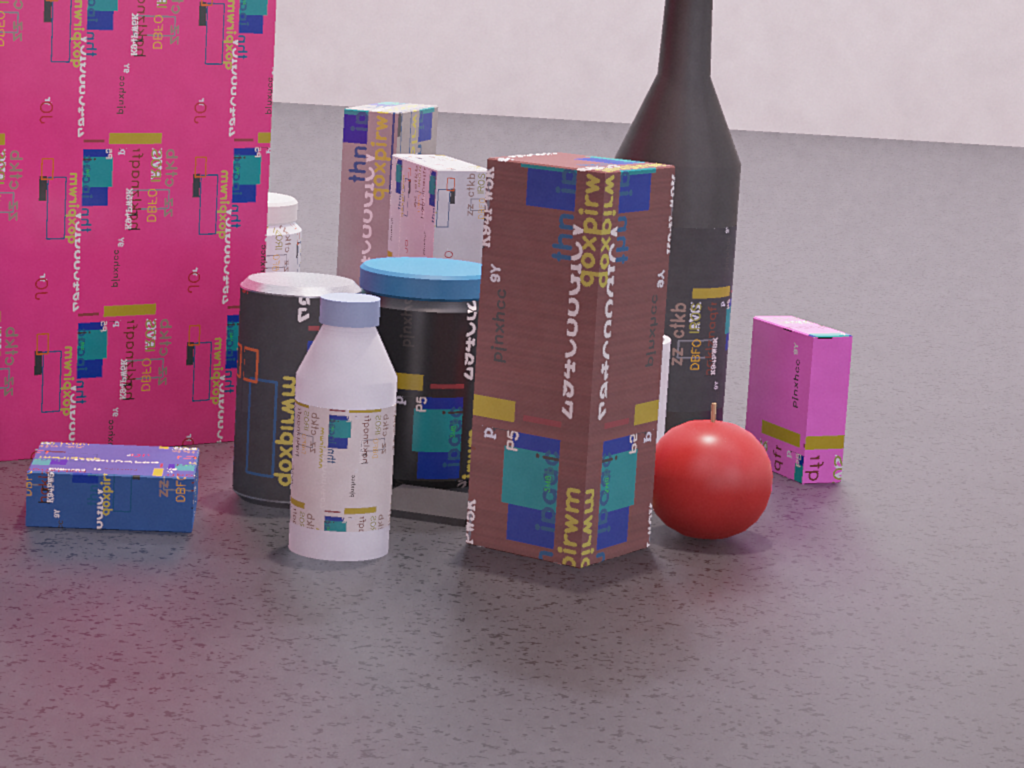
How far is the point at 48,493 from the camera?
4.490 ft

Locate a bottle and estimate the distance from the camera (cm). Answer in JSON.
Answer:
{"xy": [343, 436], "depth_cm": 132.8}

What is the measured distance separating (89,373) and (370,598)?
348 mm

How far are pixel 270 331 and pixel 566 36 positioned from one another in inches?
117.26

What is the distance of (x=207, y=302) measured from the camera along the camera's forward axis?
1.59m

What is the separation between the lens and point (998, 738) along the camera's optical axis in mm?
1105

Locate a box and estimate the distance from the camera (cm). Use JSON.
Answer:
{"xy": [569, 356], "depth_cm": 134.0}

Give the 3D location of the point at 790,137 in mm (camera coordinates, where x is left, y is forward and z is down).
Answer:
(-447, 4267, -396)

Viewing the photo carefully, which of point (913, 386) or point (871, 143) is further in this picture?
point (871, 143)

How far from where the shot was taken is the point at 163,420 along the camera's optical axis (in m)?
1.58

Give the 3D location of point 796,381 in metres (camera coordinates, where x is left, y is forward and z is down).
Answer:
(-0.170, 1.593, -0.002)

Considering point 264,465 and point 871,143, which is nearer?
point 264,465

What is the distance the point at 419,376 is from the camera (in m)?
1.50

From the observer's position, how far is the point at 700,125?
5.127 ft

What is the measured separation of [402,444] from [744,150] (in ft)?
8.27

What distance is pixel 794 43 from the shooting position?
14.236 feet

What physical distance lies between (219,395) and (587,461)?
1.120ft

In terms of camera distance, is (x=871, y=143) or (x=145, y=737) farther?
(x=871, y=143)

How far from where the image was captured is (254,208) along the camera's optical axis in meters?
1.60
